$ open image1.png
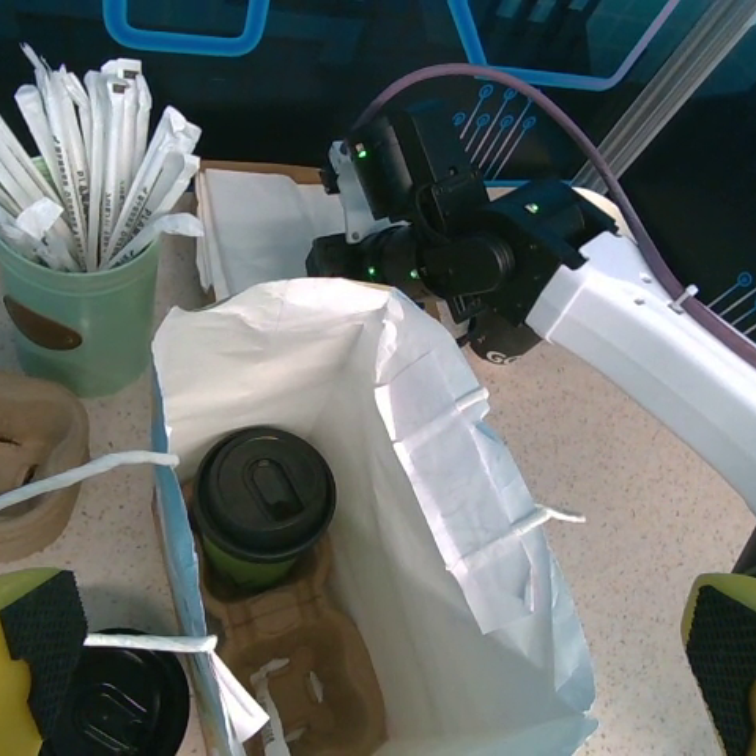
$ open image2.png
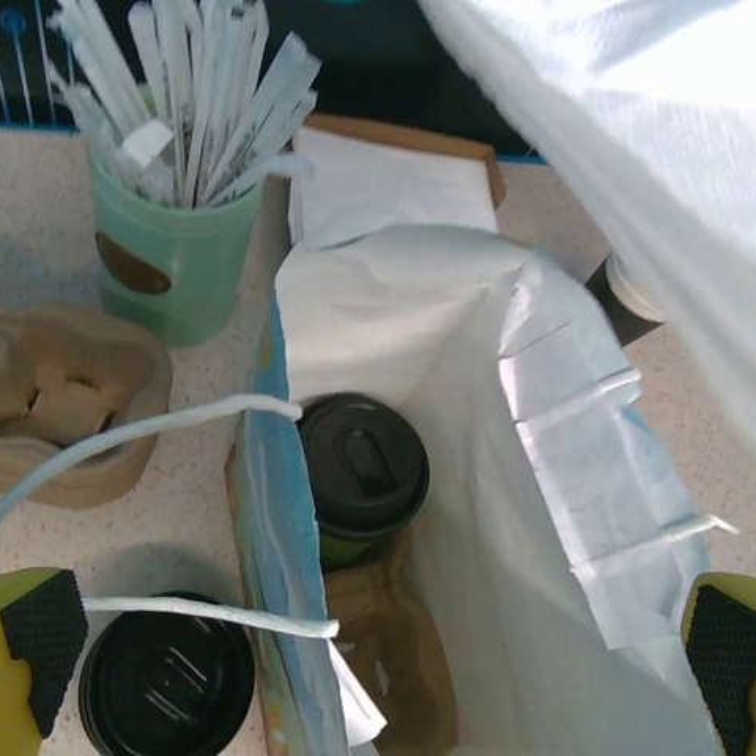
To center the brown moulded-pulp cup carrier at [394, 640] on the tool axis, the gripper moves 1.1 centimeters to the right and 26.2 centimeters down.
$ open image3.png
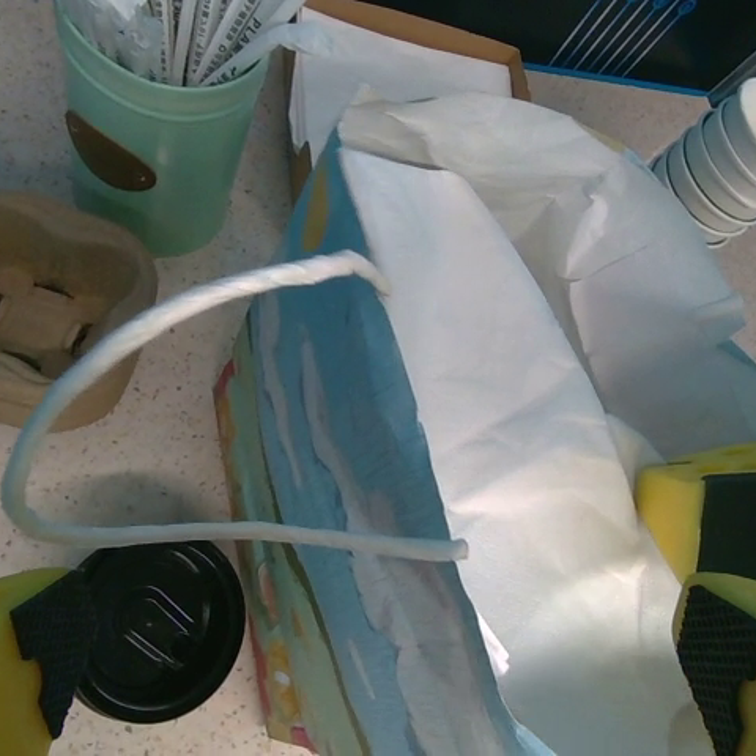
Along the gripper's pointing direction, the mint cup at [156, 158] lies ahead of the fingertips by 27.9 centimeters.
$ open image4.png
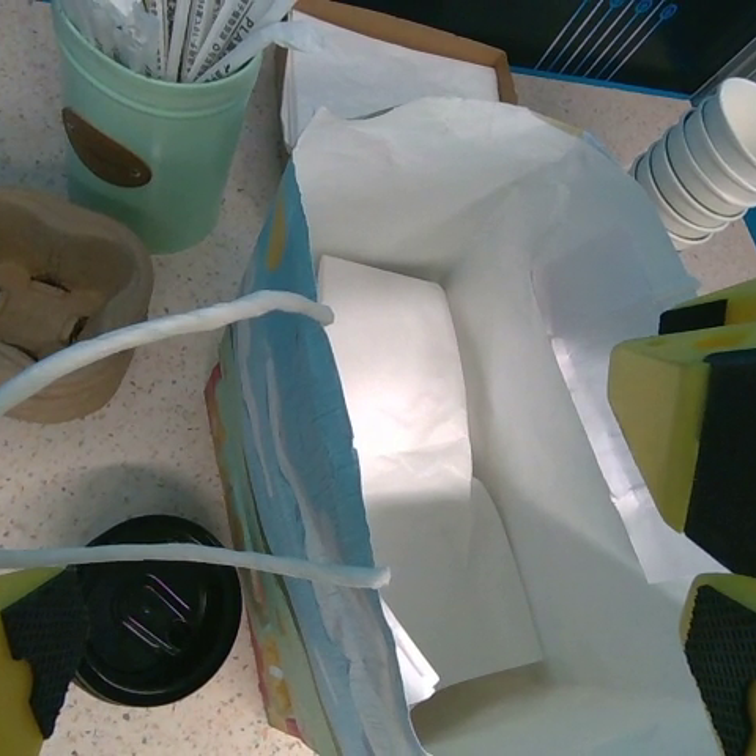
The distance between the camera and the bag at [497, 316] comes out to 28.5 centimeters.
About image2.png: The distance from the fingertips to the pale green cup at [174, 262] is 33.3 centimeters.
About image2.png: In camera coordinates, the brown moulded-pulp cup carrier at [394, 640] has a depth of 40.0 centimeters.
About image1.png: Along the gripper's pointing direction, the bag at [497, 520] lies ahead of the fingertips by 14.8 centimeters.
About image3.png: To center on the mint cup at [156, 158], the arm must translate left.
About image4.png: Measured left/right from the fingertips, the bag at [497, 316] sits 5.4 centimeters to the right.
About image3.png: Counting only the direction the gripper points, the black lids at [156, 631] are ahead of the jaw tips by 14.9 centimeters.
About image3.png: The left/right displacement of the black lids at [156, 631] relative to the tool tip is 11.3 centimeters to the left.
